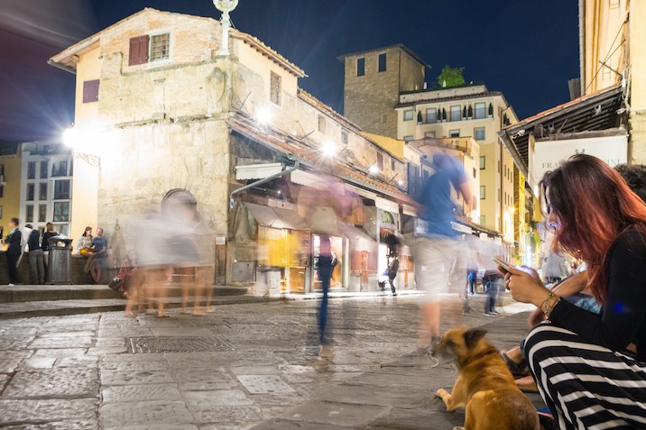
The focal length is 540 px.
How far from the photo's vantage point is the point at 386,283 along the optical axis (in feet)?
83.4

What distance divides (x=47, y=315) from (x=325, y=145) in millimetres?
15782

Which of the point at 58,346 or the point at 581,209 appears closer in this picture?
the point at 581,209

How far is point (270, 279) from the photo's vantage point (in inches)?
665

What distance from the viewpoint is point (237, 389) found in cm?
376

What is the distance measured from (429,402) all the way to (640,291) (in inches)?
64.4

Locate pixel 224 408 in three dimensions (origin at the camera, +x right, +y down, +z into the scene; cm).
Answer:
(-60, 117, 326)

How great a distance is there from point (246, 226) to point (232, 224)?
1.62 feet

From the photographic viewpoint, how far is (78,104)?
2085cm

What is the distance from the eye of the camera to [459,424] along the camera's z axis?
8.76 ft

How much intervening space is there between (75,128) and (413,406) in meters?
20.1

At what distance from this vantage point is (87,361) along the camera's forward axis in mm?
4689

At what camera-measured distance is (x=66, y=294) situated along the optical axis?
35.2 ft

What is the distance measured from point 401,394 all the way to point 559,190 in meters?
1.83

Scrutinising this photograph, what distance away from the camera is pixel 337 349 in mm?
5778

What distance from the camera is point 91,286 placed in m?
12.6

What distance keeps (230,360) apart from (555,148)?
9981 millimetres

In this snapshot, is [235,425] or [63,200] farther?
[63,200]

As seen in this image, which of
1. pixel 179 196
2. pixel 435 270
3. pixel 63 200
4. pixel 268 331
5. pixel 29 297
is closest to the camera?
pixel 435 270

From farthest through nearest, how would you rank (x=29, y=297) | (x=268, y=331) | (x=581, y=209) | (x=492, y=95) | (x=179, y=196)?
1. (x=492, y=95)
2. (x=179, y=196)
3. (x=29, y=297)
4. (x=268, y=331)
5. (x=581, y=209)

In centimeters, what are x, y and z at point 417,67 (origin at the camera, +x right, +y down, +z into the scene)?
(899, -1410, 5176)

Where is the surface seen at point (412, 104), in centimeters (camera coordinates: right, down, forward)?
(803, -992, 4852)

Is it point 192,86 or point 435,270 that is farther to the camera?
point 192,86
